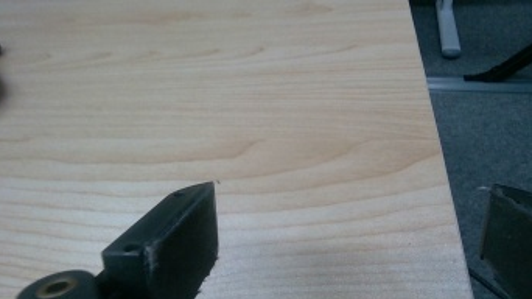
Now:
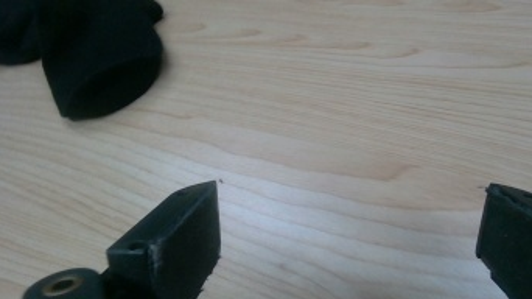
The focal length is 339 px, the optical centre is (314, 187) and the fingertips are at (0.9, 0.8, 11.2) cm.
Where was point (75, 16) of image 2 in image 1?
out of view
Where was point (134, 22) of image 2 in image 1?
out of view
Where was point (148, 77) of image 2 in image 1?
out of view
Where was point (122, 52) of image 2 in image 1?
out of view
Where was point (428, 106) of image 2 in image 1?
[273, 90]
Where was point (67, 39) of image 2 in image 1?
out of view
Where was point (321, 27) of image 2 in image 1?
[173, 42]
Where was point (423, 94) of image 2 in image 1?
[268, 81]
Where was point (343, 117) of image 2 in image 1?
[192, 112]
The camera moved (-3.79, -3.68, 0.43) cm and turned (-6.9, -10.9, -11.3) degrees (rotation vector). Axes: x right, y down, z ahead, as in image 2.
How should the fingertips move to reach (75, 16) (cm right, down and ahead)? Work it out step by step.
Match in image 1: out of view, so can't triangulate
Estimated depth ≈ 23.1 cm
Right of the camera ≈ -16.5 cm
Down from the camera ≈ -11.8 cm
Offset = (right, down, depth) - fingertips = (-16.5, -11.8, 23.1) - (0.9, 0.8, 11.2) = (-17.4, -12.6, 11.9) cm
Would closing now pinch that exact spot? no
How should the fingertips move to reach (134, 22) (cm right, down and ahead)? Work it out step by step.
Match in image 1: out of view, so can't triangulate
Estimated depth ≈ 23.8 cm
Right of the camera ≈ -12.8 cm
Down from the camera ≈ -11.7 cm
Offset = (right, down, depth) - fingertips = (-12.8, -11.7, 23.8) - (0.9, 0.8, 11.2) = (-13.7, -12.5, 12.6) cm
Would closing now pinch that exact spot? no
